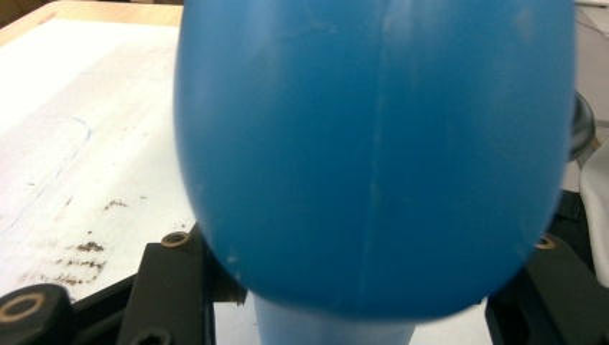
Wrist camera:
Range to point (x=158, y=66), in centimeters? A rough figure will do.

The depth is 34 centimeters.

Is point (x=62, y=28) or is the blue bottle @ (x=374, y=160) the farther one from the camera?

It's point (x=62, y=28).

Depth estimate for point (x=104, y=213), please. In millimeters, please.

It's about 211 millimeters away.

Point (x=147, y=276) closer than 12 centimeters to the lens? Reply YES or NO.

YES

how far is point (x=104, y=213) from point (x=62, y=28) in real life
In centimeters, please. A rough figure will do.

Roughly 35 centimeters.

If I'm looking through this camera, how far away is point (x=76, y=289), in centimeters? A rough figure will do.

Around 18 centimeters.

